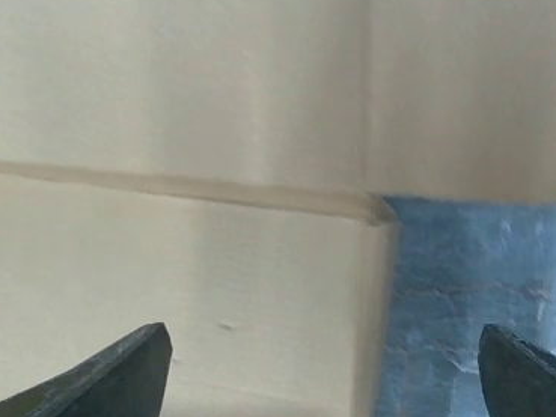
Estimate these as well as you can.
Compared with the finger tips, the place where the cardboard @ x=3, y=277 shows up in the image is higher.
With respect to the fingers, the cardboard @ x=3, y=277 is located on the left.
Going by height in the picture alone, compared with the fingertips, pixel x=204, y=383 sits lower.
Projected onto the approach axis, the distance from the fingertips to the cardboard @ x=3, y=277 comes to 9cm.
